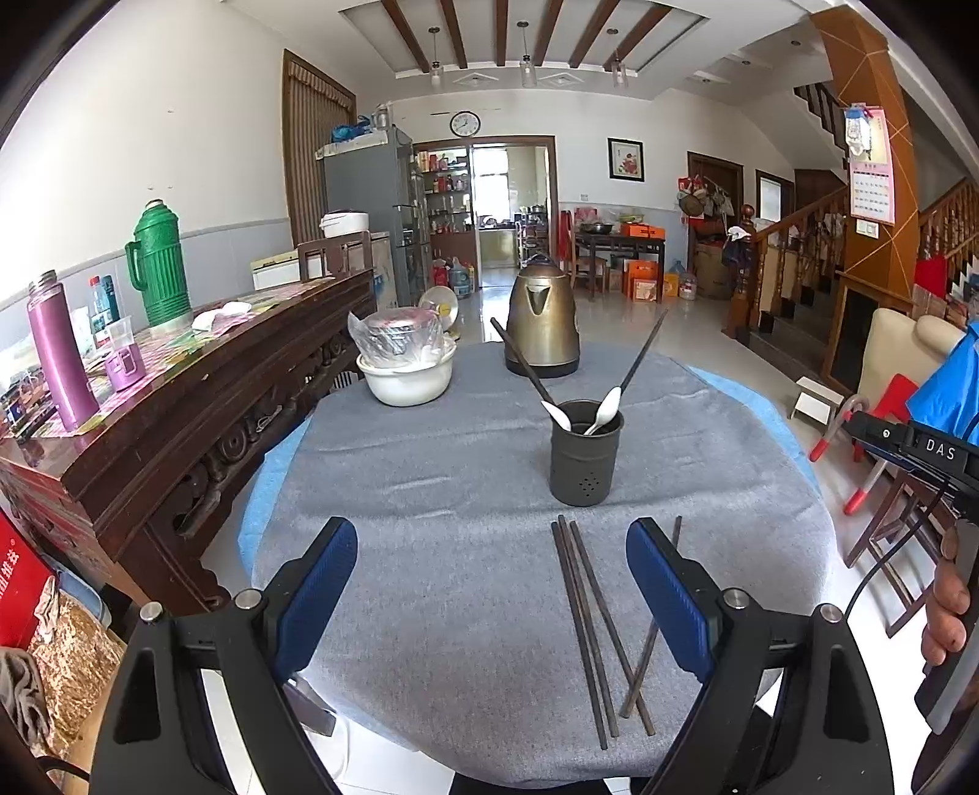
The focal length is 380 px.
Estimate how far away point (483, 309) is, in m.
3.546
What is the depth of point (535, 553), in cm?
36.2
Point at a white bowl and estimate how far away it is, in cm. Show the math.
Pixel: (396, 388)
Endpoints: (367, 383), (452, 369)
Span in the image = sqrt((452 - 367)**2 + (383 - 369)**2) = 86 px
Physical span ~ 15.1 cm
Distance from the camera = focal length * physical span / span in the image = 380 * 15.1 / 86 = 66.7 cm
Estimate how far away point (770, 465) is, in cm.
43.0
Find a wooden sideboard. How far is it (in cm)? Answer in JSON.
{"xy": [208, 443], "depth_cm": 40.0}
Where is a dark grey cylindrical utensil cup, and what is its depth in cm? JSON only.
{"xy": [582, 462], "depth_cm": 38.5}
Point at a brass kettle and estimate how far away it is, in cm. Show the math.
Pixel: (542, 324)
Endpoints: (507, 320), (575, 312)
Span in the image = sqrt((575 - 507)**2 + (320 - 312)**2) = 68 px
Physical span ~ 13.1 cm
Distance from the camera = focal length * physical span / span in the image = 380 * 13.1 / 68 = 73.2 cm
